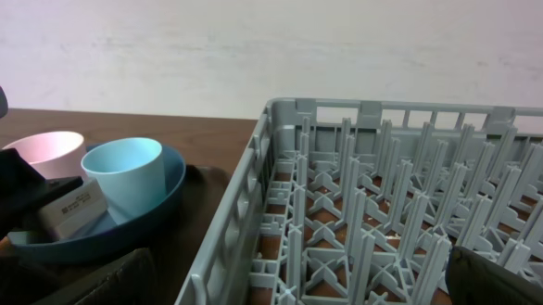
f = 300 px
from the fingertips, is the plate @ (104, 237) under 200 mm away
no

Hey, is the pegged grey rack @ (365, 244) within 79 mm of your fingertips right now?
no

What lateral correction lines the TCP up with the light blue cup? Measure in millimeters. Leave out the unit. Use signs: + is right.
-149

How far back from the lens is the light blue cup? Measure in millimeters. Leave out the unit.
290

